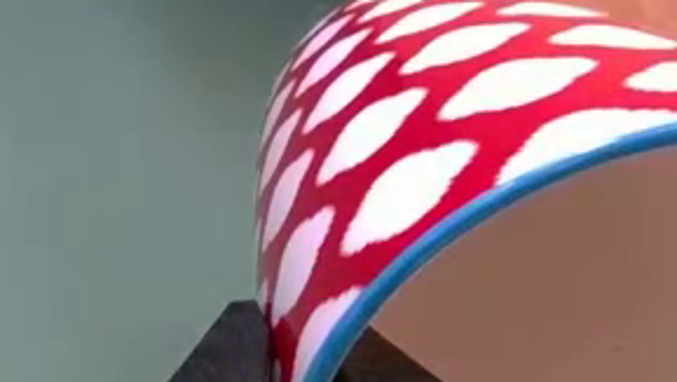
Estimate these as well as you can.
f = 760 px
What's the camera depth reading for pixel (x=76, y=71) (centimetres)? Around 24.3 cm.
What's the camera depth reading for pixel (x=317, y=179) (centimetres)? Around 10.1 cm.
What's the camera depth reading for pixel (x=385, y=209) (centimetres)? Around 8.4 cm.
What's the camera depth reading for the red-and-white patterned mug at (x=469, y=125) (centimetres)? Around 8.9 cm.
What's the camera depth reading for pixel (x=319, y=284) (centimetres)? Around 8.5 cm.
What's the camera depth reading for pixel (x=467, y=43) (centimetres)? Around 11.1 cm.
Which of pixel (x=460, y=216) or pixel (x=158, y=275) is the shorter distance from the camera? Pixel (x=460, y=216).
